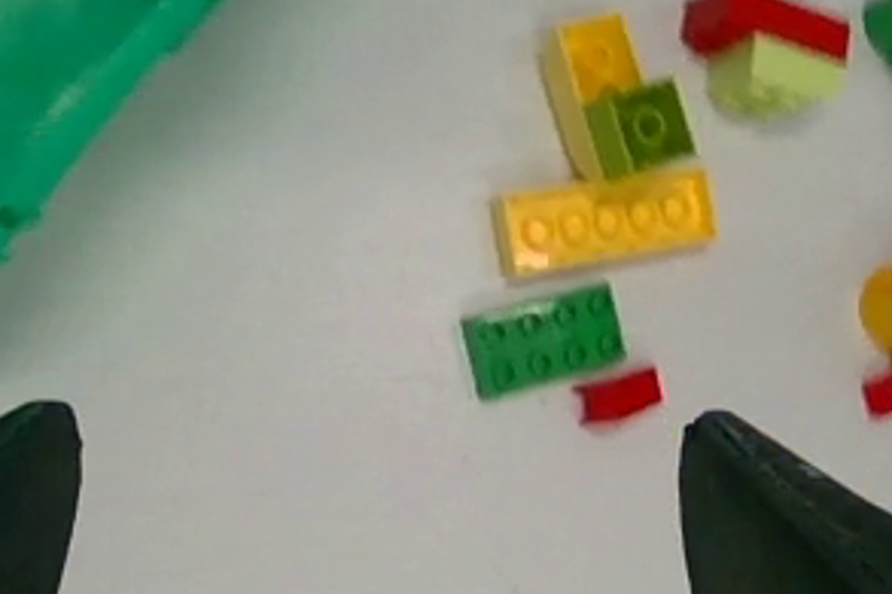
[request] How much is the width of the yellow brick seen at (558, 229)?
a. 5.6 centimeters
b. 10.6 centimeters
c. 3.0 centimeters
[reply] c. 3.0 centimeters
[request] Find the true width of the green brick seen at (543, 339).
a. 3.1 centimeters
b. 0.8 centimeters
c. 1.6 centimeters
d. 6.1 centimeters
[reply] a. 3.1 centimeters
